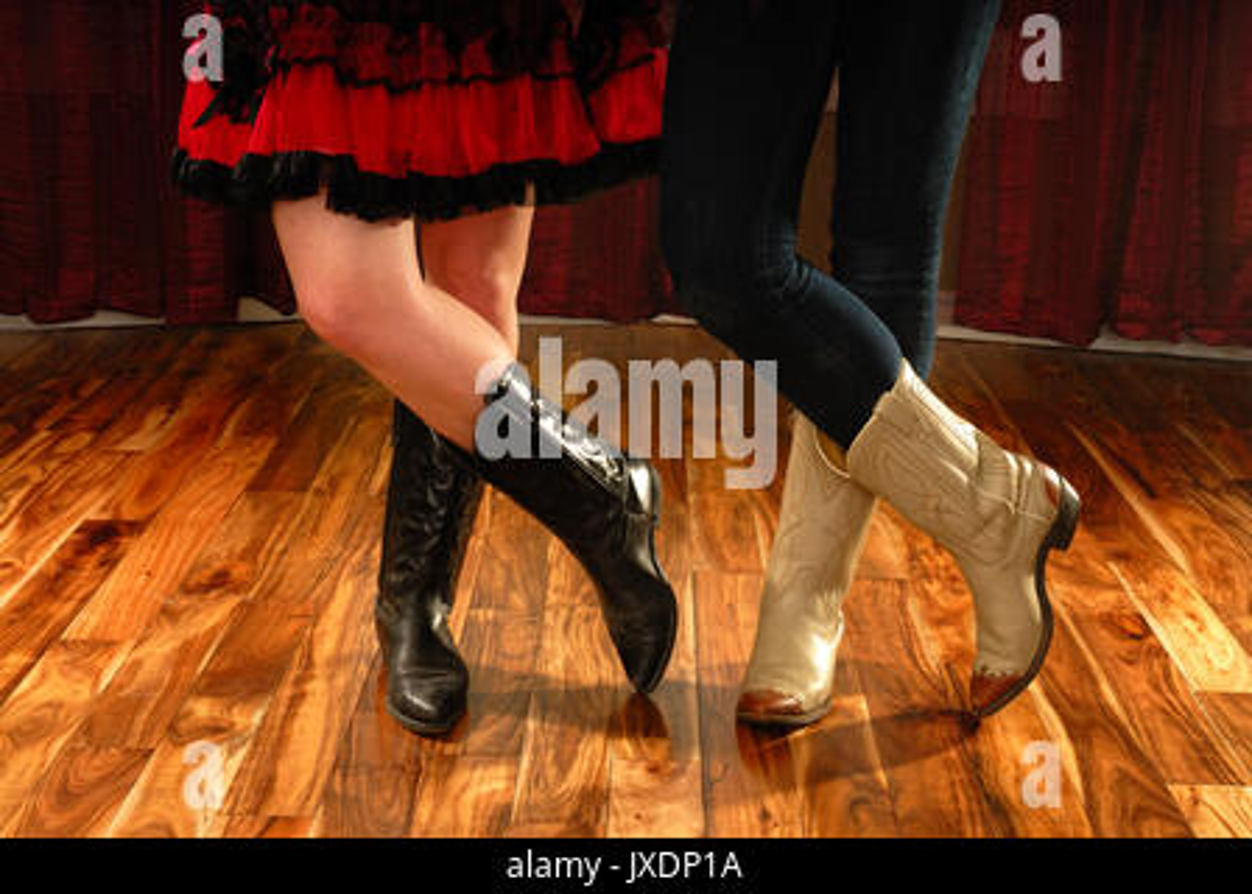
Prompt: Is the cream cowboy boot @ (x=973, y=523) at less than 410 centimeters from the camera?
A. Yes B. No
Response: A

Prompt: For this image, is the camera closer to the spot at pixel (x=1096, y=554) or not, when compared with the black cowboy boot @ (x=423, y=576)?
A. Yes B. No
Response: B

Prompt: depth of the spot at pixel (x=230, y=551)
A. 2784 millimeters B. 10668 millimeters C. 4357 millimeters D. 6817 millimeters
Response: A

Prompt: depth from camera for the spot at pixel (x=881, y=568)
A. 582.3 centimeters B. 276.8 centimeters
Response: B

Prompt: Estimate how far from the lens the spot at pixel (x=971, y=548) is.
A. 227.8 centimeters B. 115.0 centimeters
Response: A

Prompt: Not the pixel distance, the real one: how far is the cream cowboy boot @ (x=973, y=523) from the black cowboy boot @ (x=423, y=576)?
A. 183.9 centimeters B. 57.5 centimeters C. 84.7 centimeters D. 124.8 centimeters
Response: B

